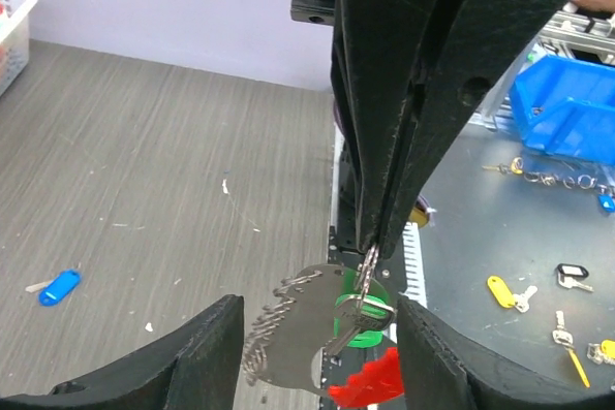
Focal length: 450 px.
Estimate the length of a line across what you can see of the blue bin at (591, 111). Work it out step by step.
Physical size ≈ 18.3 cm
Edge pixels: (585, 159), (603, 66)
Size in pixels = √((603 - 585)² + (159 - 66)²) = 95 px
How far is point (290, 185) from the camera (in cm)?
65.6
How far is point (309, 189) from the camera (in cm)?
65.7
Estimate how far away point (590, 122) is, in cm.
75.9
